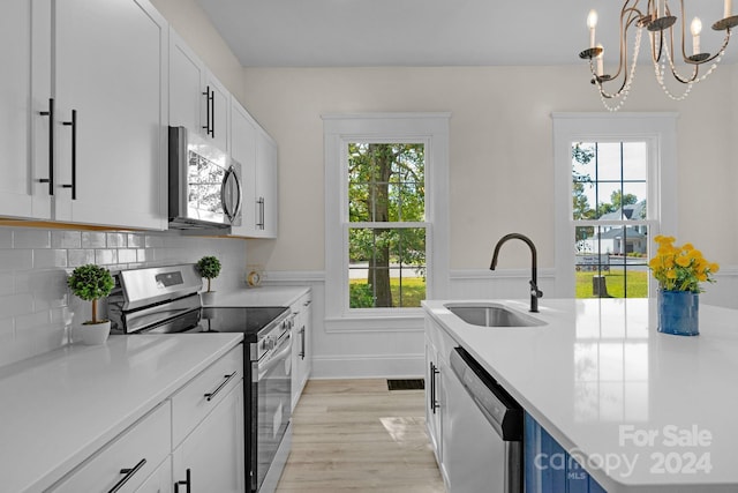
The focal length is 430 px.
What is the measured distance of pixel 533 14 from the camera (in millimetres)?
3129

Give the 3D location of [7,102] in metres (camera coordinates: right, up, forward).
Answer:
(-0.82, 0.33, 0.98)

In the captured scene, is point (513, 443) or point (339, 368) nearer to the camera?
point (513, 443)

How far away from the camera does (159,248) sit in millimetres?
2336

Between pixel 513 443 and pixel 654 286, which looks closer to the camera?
pixel 513 443

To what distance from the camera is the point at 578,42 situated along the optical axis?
353 cm

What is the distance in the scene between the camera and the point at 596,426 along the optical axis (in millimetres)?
786

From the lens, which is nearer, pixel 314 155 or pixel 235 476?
pixel 235 476

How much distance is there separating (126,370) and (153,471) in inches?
13.0

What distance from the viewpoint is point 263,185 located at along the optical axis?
3.41 metres

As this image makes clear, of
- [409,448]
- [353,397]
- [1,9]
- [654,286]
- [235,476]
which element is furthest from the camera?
[654,286]

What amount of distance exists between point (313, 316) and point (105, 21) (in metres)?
2.96

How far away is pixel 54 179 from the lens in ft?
3.65

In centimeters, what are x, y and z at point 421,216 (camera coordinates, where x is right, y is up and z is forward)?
(49, 28, 403)

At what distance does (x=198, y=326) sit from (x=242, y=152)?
133 centimetres

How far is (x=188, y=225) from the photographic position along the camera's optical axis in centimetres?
214

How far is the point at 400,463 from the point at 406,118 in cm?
284

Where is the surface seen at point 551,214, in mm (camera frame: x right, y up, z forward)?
(1693, 299, 3984)

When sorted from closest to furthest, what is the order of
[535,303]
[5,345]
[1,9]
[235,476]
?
[1,9]
[5,345]
[235,476]
[535,303]

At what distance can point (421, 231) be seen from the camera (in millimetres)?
4016

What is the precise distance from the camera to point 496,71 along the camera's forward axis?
399cm

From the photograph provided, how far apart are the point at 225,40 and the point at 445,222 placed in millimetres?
2388

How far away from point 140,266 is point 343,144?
2.31m
